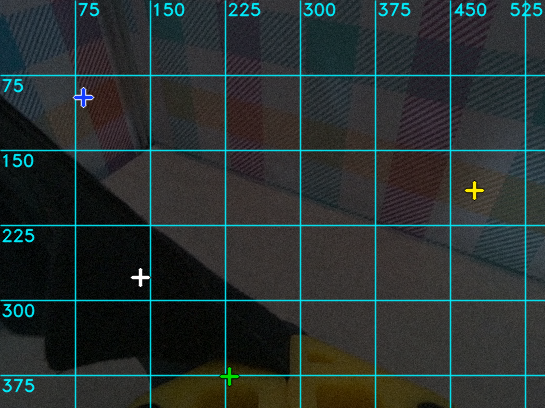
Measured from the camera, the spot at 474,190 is 0.65 m away.
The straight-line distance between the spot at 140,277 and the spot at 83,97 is 0.88 m.
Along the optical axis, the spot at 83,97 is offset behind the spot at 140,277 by 0.77 m.
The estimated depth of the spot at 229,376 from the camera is 0.07 m.
